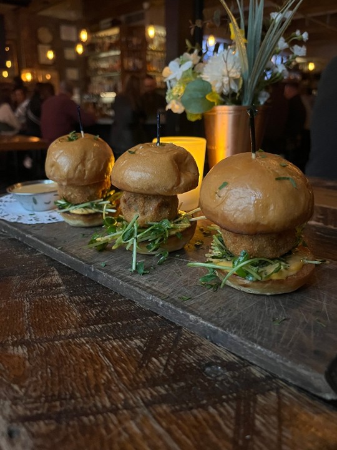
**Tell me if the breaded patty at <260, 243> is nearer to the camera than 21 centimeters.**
nope

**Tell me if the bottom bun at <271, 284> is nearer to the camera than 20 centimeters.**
nope

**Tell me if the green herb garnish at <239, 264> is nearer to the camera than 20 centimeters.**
nope

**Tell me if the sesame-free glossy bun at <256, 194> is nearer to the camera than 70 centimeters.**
yep

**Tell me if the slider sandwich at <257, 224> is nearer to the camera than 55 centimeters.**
yep

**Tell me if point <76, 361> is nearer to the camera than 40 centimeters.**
yep

